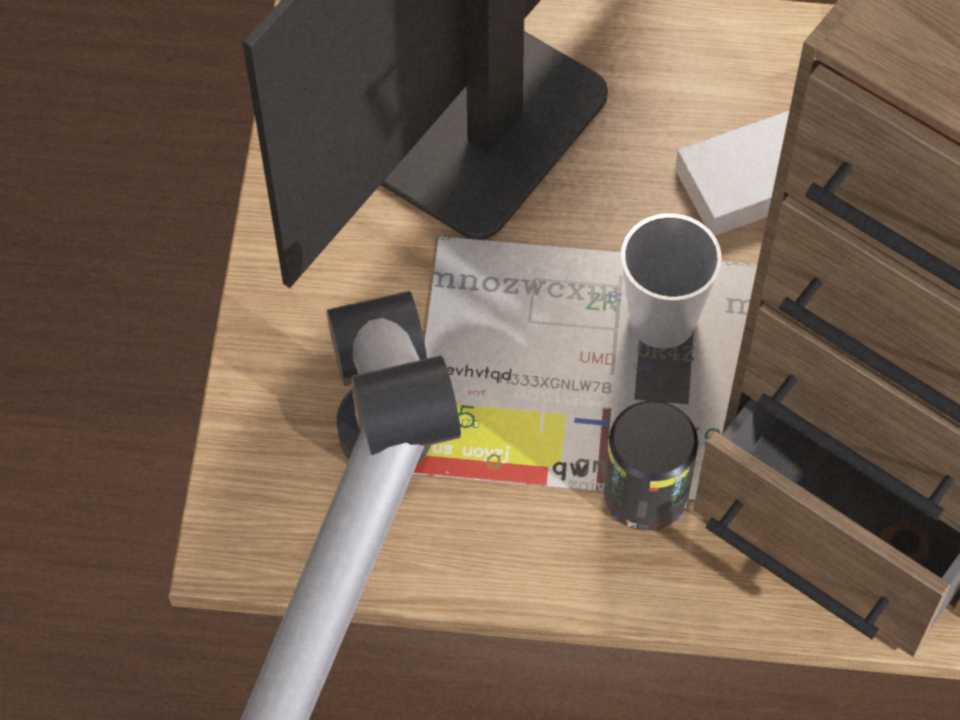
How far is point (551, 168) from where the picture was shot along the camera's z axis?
209.1 centimetres

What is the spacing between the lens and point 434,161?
6.848ft

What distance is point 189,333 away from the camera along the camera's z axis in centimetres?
307.6

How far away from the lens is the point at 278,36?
5.385 ft

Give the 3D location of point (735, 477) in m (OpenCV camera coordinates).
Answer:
(0.208, 0.096, 1.810)

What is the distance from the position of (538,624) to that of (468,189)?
432 mm

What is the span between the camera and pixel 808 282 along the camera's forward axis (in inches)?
63.11

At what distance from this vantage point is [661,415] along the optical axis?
1847mm

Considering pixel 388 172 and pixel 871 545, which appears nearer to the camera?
pixel 871 545

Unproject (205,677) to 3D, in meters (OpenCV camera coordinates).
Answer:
(-0.351, 0.406, 2.841)

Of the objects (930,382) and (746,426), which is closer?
(930,382)

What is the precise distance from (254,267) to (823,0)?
1.549 m

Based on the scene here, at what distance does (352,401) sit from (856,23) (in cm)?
67.8

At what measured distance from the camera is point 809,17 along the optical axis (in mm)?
2176

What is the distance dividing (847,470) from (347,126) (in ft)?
1.723

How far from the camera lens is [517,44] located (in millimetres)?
1998

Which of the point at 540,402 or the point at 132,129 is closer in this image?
the point at 540,402
